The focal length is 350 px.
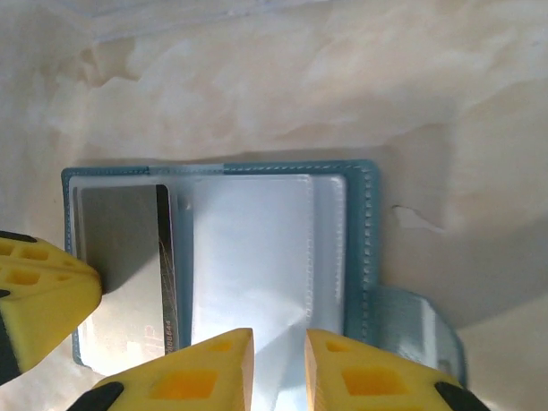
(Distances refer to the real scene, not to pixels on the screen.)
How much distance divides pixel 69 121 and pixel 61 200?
0.142 ft

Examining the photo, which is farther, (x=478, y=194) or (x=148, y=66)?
(x=148, y=66)

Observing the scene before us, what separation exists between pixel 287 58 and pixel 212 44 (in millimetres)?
36

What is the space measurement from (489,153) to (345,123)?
0.04 metres

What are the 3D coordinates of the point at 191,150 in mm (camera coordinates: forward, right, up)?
(152, -35, 23)

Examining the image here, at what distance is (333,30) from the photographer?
0.12 metres

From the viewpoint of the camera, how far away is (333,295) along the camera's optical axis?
0.380ft

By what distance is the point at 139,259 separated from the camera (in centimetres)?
15.1

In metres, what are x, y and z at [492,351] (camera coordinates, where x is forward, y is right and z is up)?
(0.101, 0.065, -0.043)

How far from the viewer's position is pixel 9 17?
21.4cm

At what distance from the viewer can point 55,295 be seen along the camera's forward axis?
0.451 ft

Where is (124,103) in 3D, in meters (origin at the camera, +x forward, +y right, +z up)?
(0.170, -0.072, 0.049)

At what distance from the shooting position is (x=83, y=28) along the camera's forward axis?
0.18 m

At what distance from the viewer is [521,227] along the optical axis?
0.10 m

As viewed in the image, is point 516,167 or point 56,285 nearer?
point 516,167

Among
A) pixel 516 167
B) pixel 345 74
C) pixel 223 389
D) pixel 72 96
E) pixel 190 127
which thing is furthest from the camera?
pixel 72 96

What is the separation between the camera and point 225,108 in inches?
5.65

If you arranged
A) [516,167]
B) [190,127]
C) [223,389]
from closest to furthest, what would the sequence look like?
1. [223,389]
2. [516,167]
3. [190,127]

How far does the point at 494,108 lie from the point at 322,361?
0.09 meters

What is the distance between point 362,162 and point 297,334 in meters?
0.06

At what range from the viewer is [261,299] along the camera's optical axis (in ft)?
0.41

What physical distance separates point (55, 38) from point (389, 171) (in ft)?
0.64
